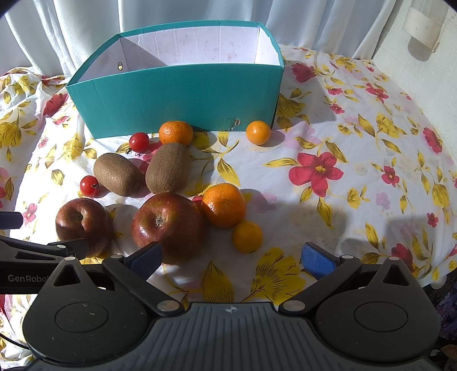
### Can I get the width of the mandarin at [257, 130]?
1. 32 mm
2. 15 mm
1

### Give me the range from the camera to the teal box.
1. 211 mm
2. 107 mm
1

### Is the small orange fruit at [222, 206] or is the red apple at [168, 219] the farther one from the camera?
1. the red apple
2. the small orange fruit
2

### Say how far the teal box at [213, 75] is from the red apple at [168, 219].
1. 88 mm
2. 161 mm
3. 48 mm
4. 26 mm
2

